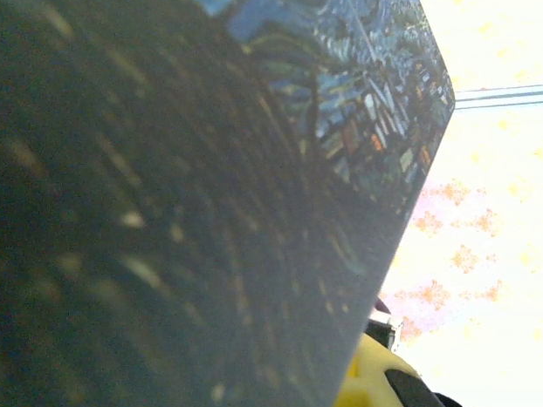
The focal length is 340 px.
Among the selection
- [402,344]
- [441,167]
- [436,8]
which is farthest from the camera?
[441,167]

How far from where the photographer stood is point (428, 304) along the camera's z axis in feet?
2.26

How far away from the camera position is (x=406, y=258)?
2.345 feet

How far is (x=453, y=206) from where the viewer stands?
2.368 ft

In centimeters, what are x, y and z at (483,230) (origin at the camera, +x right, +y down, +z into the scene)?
(43.2, 5.5, 70.3)

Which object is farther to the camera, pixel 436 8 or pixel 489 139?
pixel 489 139

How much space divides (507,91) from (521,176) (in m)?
0.18

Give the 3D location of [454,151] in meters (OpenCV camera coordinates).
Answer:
(0.394, -0.113, 0.744)

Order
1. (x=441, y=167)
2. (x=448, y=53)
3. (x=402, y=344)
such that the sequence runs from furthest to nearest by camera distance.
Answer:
(x=441, y=167) > (x=402, y=344) > (x=448, y=53)

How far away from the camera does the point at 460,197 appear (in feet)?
2.37

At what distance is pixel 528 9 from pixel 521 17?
1.6 centimetres

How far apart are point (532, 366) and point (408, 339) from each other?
0.22m

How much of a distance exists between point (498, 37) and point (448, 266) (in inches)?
16.75

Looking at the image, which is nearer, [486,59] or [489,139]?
[486,59]

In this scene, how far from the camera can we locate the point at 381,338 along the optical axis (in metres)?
0.18

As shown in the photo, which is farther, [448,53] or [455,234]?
[455,234]

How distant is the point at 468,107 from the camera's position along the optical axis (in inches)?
29.37

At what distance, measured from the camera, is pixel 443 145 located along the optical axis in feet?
2.46

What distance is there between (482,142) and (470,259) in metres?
0.25

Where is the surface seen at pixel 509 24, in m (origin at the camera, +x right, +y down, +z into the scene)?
(0.382, -0.288, 0.556)

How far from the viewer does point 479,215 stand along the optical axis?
2.328 ft

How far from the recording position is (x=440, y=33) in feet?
1.88

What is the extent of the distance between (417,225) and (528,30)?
1.256ft
